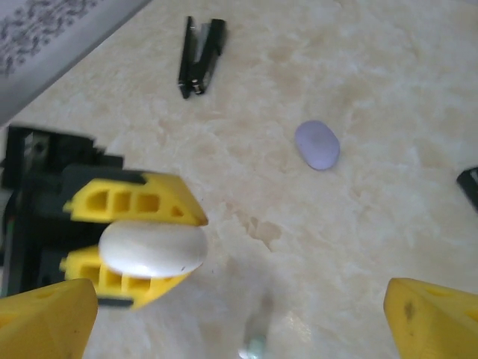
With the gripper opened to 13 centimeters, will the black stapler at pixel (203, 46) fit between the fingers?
yes

